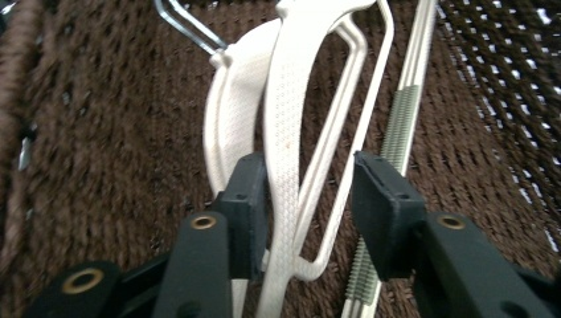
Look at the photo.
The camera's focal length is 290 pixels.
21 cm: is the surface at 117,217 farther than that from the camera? No.
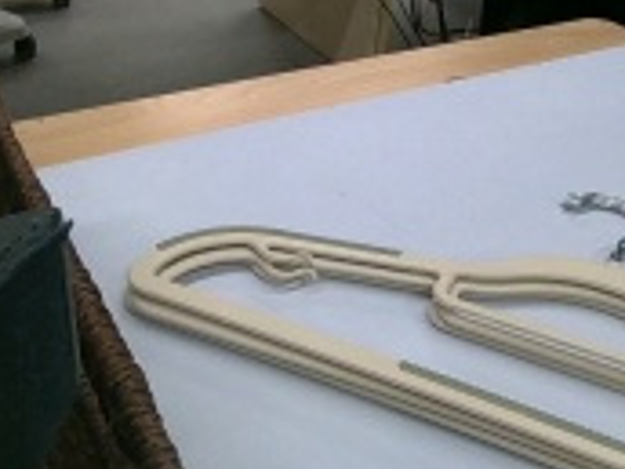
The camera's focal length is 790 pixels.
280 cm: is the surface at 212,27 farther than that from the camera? No.
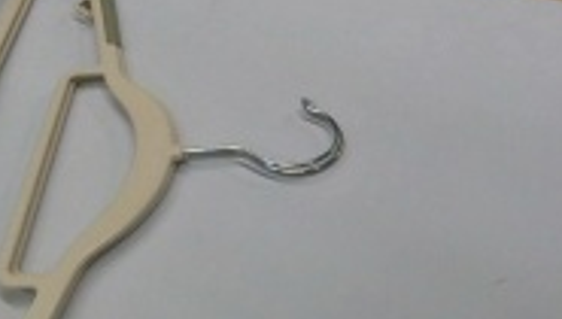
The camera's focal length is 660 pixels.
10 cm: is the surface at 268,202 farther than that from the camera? Yes.
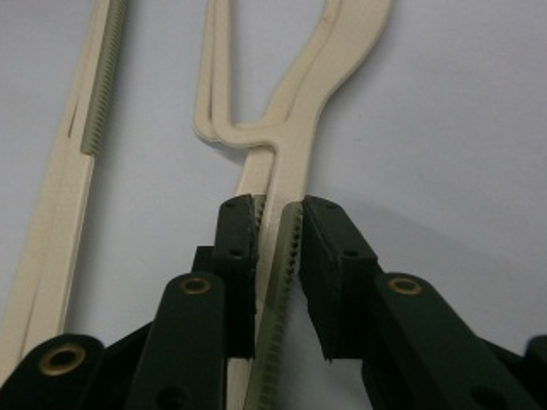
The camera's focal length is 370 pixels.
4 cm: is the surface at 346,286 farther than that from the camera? Yes.
